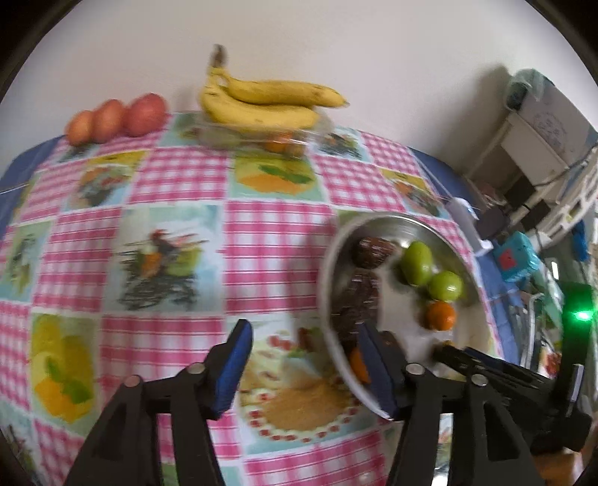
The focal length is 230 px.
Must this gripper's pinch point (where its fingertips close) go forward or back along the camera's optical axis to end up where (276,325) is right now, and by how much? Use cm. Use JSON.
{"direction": "forward", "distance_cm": 6.6}

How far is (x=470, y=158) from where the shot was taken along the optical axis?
50.4cm

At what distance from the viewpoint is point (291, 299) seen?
212 mm

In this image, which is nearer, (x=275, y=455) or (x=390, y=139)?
(x=275, y=455)

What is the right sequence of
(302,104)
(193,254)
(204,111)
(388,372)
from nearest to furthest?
(388,372), (193,254), (204,111), (302,104)

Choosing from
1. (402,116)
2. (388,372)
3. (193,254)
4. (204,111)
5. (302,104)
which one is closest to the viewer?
(388,372)

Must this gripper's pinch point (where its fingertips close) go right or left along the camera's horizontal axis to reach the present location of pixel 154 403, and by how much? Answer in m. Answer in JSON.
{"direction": "left", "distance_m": 0.052}

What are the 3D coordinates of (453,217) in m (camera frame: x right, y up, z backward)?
(0.294, 0.088, -0.370)

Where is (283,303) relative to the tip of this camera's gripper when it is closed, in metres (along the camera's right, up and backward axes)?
(-0.017, -0.002, -0.078)

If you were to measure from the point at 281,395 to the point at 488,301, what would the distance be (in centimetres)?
35.4

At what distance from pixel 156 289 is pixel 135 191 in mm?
137

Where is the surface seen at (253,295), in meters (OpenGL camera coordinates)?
(-0.044, -0.030, -0.204)

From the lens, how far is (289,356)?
0.610ft

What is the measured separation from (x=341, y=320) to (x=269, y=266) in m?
0.090

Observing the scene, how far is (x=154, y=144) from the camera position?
0.269 meters

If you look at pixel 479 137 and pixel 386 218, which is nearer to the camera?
pixel 386 218

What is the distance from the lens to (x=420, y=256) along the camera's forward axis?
23.9 centimetres

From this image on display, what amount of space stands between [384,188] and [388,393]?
0.323 m

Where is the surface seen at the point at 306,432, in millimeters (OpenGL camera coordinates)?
(3, -142, -154)

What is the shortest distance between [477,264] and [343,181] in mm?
275

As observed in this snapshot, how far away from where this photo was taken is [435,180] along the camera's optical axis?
41.5 cm

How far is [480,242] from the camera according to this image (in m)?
0.322

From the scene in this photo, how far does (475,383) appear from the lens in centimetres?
5.8

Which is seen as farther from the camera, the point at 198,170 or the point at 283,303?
the point at 198,170

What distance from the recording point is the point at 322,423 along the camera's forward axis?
16.2 cm

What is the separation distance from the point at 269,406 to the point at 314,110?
1.276ft

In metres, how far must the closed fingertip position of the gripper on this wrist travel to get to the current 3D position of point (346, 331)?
0.051
